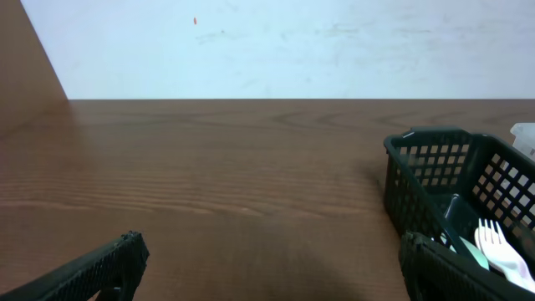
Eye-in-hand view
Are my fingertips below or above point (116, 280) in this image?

above

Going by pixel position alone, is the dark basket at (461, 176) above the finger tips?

yes

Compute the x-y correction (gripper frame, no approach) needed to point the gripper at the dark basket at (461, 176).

0.231 m right, 0.098 m down

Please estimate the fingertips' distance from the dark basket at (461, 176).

0.325 m

